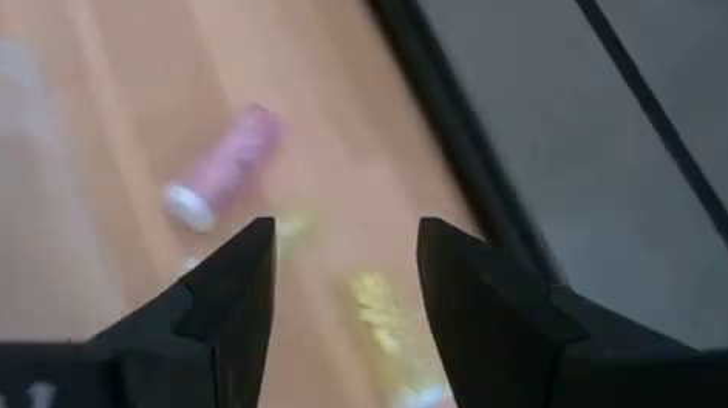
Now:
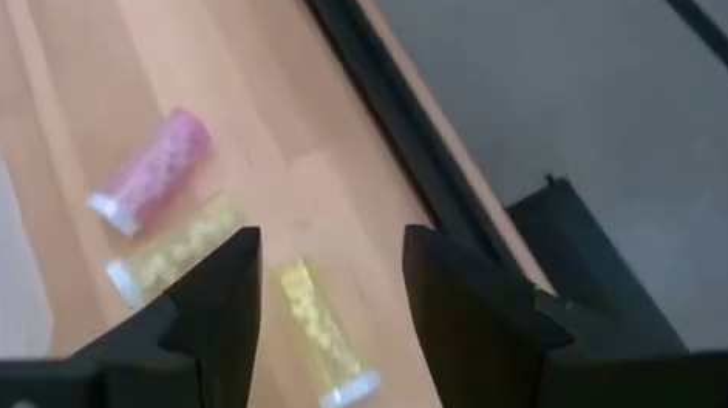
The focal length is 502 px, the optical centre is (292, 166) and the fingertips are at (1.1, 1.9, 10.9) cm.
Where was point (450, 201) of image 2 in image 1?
[507, 219]
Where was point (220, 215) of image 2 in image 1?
[290, 216]
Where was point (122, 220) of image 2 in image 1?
[199, 216]
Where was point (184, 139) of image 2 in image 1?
[260, 135]
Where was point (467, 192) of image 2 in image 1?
[523, 211]
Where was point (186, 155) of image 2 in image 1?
[261, 151]
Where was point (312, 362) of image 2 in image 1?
[381, 365]
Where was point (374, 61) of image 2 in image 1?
[443, 80]
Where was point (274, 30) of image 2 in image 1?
[340, 34]
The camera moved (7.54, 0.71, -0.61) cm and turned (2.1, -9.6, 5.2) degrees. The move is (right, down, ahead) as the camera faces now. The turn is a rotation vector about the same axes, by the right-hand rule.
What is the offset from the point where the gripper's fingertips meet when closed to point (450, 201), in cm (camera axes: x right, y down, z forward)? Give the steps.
Same point in image 1: (507, 219)
Lens distortion: small
With the camera's turn undone = (507, 219) rotated by (-2.1, 9.6, -5.2) degrees = (622, 218)
Disparity in x = 622 - 450 = 172 px
Pixels from centre = 622 - 292 = 330 px
Depth = (focal length × move right - pixels from centre × move ahead) / disparity = (502 × 7.54 - 330 × (-0.61)) / 172 = (3785.08 - (-201.3)) / 172 = 3986.38 / 172 = 23.2 cm
Right of the camera = (x - centre x) × depth / focal length = (450 - 292) × 23.2 / 502 = 7.3 cm
Down from the camera = (y - centre y) × depth / focal length = (201 - 166) × 23.2 / 502 = 1.6 cm
From the fingertips = (right, down, depth) - fingertips = (7.3, 1.6, 23.2) - (1.1, 1.9, 10.9) = (6.2, -0.3, 12.3) cm
Would closing now pinch that exact spot? no
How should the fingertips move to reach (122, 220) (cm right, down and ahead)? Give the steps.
Same point in image 1: (199, 216)
Lens distortion: small
With the camera's turn undone = (199, 216) rotated by (-2.1, 9.6, -5.2) degrees = (289, 238)
Disparity in x = 289 - 122 = 167 px
Pixels from centre = 289 - 292 = -3 px
Depth = (focal length × move right - pixels from centre × move ahead) / disparity = (502 × 7.54 - (-3) × (-0.61)) / 167 = (3785.08 - 1.83) / 167 = 3783.25 / 167 = 22.7 cm
Right of the camera = (x - centre x) × depth / focal length = (122 - 292) × 22.7 / 502 = -7.7 cm
Down from the camera = (y - centre y) × depth / focal length = (220 - 166) × 22.7 / 502 = 2.4 cm
From the fingertips = (right, down, depth) - fingertips = (-7.7, 2.4, 22.7) - (1.1, 1.9, 10.9) = (-8.8, 0.5, 11.8) cm
Would closing now pinch that exact spot? no
